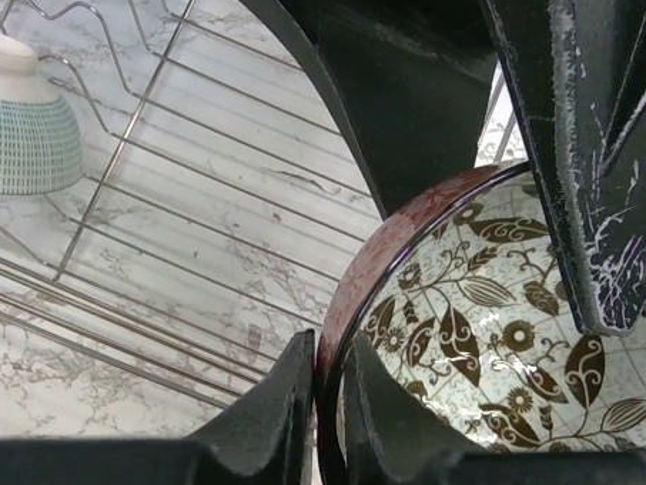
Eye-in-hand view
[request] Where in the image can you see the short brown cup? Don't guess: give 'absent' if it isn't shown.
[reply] absent
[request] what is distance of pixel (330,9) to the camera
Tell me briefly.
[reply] The camera is 157 mm from pixel (330,9).
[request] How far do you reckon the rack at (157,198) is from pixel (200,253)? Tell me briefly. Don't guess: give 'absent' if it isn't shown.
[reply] Best guess: 47 mm.
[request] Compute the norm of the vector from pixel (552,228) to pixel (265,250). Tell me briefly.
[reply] It comes to 281 mm.
